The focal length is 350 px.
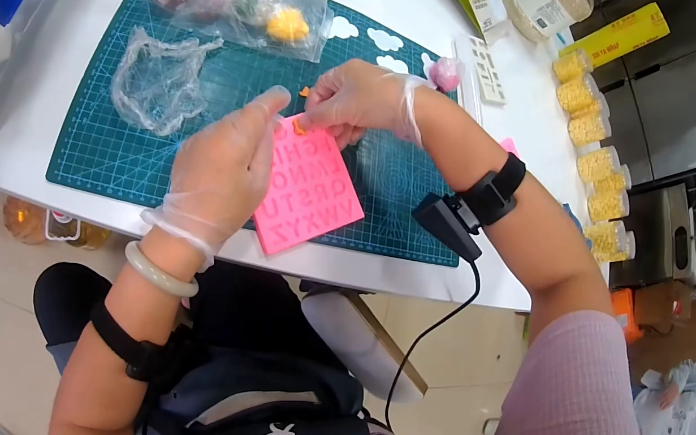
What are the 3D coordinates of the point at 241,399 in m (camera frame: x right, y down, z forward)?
(-0.120, 0.219, 0.360)

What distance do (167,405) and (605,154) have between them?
3.117ft

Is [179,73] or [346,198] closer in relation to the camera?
[179,73]

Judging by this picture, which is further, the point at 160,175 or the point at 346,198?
the point at 346,198

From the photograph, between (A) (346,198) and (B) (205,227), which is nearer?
(B) (205,227)

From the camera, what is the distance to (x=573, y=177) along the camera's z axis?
68.2 cm

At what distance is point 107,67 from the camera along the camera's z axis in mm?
245

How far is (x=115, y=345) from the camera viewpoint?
21.3 cm

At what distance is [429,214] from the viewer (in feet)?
0.989

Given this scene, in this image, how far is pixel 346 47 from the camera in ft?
1.247

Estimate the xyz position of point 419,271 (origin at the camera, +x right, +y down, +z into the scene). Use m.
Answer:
(0.081, 0.061, 0.387)

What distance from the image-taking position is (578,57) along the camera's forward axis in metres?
0.674

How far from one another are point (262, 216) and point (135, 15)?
9.87 inches

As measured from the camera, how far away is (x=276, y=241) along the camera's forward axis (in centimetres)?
30.0

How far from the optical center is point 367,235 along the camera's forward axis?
35.4cm

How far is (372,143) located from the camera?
1.231 ft

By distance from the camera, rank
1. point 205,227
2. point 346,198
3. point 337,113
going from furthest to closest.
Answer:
point 346,198
point 337,113
point 205,227

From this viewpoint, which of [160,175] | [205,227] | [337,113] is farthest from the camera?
[337,113]

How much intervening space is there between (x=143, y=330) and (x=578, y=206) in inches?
32.54

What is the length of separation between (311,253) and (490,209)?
0.165m

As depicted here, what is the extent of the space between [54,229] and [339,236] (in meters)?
0.761

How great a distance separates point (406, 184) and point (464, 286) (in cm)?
15.4

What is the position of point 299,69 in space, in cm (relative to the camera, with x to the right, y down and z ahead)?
(-5.0, -15.8, 34.5)
